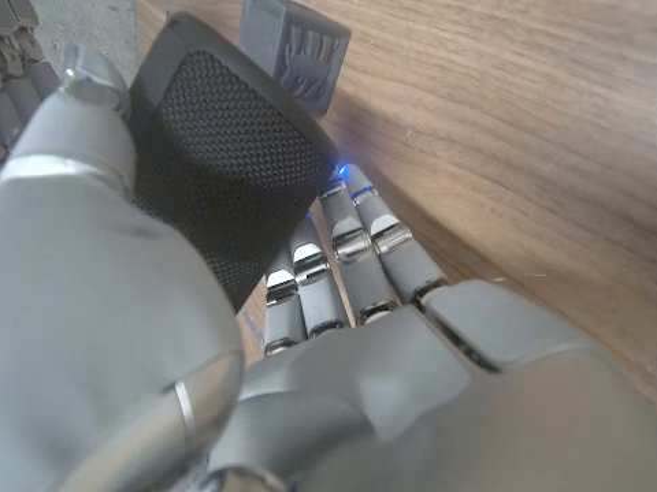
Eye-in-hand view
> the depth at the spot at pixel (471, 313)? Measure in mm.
About 74 millimeters
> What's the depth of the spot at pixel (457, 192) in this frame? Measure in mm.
About 172 millimeters
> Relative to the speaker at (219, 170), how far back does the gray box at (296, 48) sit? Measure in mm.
About 97 millimeters
